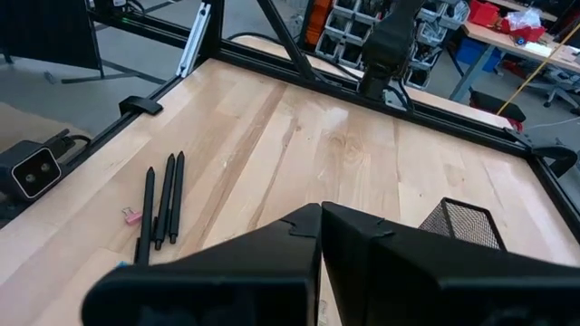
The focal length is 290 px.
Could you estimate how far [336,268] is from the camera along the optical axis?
8.7 centimetres

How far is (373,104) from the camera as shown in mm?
616

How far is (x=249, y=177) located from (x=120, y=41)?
235.1 centimetres

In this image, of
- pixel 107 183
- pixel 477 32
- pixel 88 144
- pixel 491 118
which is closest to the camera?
pixel 107 183

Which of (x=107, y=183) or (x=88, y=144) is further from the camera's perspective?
(x=88, y=144)

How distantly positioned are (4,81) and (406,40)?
2.097 metres

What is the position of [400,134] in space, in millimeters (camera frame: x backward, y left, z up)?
(-578, -215, 59)

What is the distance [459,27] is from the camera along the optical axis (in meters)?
1.901

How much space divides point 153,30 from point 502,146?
2.581ft

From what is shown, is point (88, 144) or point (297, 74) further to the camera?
point (297, 74)

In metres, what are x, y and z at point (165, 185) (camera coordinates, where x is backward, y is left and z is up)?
(-0.359, 0.155, -0.026)

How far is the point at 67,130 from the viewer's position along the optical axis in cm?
34.4

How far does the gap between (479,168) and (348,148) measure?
0.268m

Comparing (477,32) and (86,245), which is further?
(477,32)

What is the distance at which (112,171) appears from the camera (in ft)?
1.188

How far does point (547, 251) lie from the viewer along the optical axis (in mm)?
436

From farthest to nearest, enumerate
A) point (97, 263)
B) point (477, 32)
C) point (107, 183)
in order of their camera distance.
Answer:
point (477, 32) → point (107, 183) → point (97, 263)

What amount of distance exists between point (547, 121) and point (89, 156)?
376.2 centimetres

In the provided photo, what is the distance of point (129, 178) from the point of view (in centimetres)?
36.0

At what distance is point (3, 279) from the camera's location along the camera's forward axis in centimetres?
25.6

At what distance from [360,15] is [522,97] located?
2500 mm

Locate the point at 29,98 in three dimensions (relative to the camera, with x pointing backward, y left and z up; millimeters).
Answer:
(-1552, 1404, 353)

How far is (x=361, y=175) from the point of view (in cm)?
46.5
